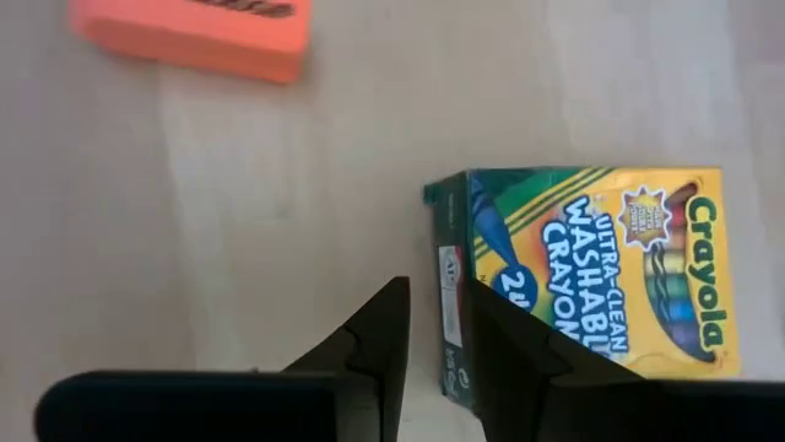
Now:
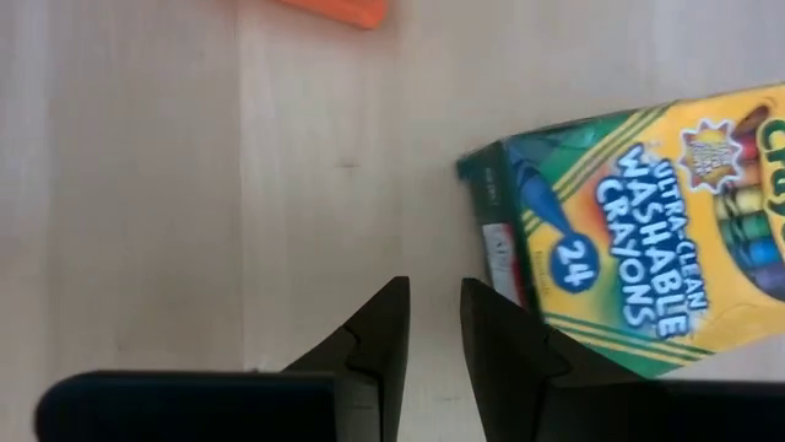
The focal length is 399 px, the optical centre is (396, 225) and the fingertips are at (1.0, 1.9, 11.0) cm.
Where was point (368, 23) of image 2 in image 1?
[284, 81]
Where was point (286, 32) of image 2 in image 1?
[203, 93]
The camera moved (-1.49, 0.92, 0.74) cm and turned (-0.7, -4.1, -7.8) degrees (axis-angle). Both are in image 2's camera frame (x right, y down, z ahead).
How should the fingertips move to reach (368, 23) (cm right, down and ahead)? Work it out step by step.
Same point in image 1: (284, 81)
Lens distortion: small
Corrected for the turn = (284, 81) rotated by (0.7, 4.1, 7.8) degrees = (334, 66)
Disparity in y = 66 - 23 = 43 px
Pixels from centre = 66 - 225 = -159 px
Depth = (focal length * move down - pixels from centre * move ahead) / disparity = (399 * 0.92 - (-159) * 0.74) / 43 = (367.08 - (-117.66)) / 43 = 484.74 / 43 = 11.3 cm
Right of the camera = (x - centre x) * depth / focal length = (368 - 396) * 11.3 / 399 = -0.8 cm
Down from the camera = (y - centre y) * depth / focal length = (23 - 225) * 11.3 / 399 = -5.7 cm
From the fingertips = (right, down, depth) - fingertips = (-0.8, -5.7, 11.3) - (1.0, 1.9, 11.0) = (-1.8, -7.6, 0.3) cm
Would the fingertips close on that exact spot? no
